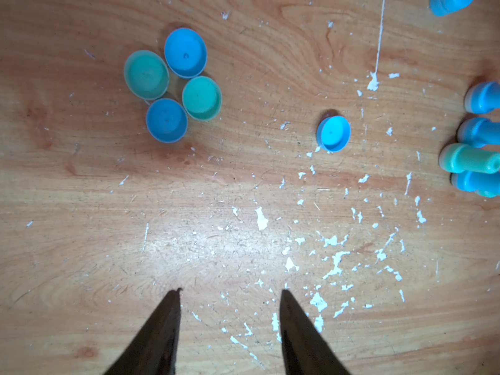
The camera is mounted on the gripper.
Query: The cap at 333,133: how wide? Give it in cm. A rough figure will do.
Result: 3 centimeters
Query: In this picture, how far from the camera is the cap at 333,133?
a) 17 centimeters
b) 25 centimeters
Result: a
